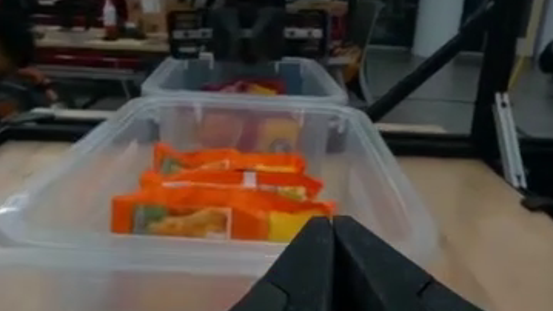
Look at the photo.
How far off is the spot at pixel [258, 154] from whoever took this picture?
16 inches

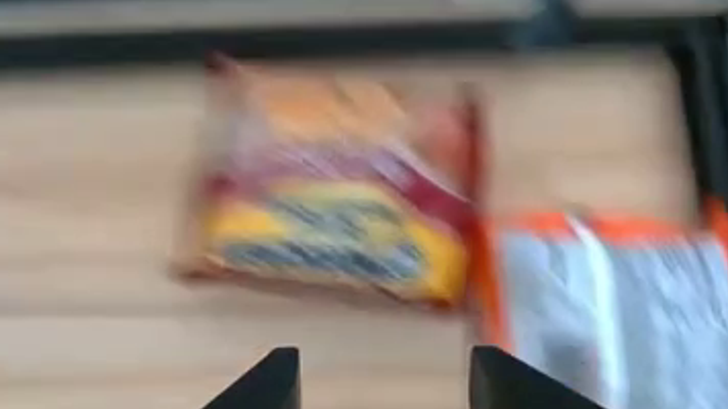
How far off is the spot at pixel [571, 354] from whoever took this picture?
11 inches

